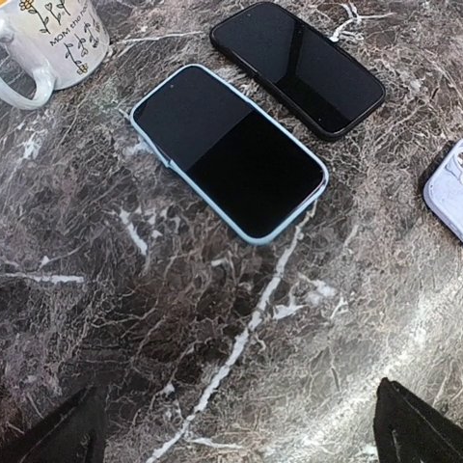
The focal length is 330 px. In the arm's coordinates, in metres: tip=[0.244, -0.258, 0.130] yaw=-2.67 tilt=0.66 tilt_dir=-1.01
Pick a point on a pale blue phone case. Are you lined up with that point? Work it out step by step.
Pale blue phone case: pixel (165, 159)
Where the gripper would land if lowered straight down: (253, 358)
Error right in the picture ≈ -0.058 m
Error up in the picture ≈ 0.137 m
Picture right, in the arm's axes = (cos(yaw), sin(yaw)) = (cos(-2.67), sin(-2.67)) = (-0.891, -0.454)
Picture up, in the arm's axes = (-sin(yaw), cos(yaw)) = (0.454, -0.891)
Move = error right * picture right + error up * picture up = -0.058 * (-0.891, -0.454) + 0.137 * (0.454, -0.891) = (0.114, -0.096) m
Target = tip + move = (0.244, -0.258) + (0.114, -0.096) = (0.358, -0.354) m
Length of the move = sqrt(0.114^2 + (-0.096)^2) = 0.149 m
Lined up (within 0.02 m)? 0.149 >= 0.02, so no
